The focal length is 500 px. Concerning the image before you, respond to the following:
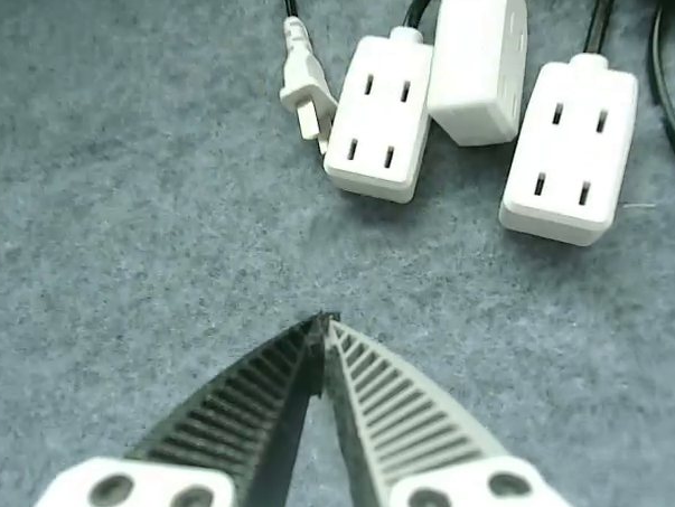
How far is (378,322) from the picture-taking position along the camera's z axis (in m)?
0.171

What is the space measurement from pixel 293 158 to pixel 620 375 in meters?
0.128

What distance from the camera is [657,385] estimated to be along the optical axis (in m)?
0.147

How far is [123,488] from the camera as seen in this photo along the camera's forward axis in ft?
0.241

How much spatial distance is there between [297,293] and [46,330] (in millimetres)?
110

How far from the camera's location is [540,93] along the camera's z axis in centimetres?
14.7

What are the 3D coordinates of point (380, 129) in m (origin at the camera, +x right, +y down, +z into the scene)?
(0.013, -0.039, 0.158)

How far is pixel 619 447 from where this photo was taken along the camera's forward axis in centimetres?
14.7

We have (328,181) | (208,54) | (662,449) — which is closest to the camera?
(662,449)

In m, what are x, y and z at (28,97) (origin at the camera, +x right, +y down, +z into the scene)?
(-0.138, -0.070, 0.227)

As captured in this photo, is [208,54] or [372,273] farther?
[208,54]

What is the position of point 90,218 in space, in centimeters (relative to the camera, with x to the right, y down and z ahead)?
(-10.2, -1.4, 21.0)

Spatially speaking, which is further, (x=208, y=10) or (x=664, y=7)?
(x=208, y=10)

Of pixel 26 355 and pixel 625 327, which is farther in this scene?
pixel 26 355

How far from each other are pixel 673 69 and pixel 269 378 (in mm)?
152

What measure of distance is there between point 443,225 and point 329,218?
4.0 centimetres

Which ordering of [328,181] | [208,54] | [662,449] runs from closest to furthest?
[662,449] → [328,181] → [208,54]

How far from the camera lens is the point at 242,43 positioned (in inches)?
7.83

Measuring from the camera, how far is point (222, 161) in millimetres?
195

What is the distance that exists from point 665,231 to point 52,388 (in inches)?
8.98

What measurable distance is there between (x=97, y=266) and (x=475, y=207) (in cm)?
14.9

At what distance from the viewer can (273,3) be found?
7.74 inches

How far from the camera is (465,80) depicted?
14.0cm
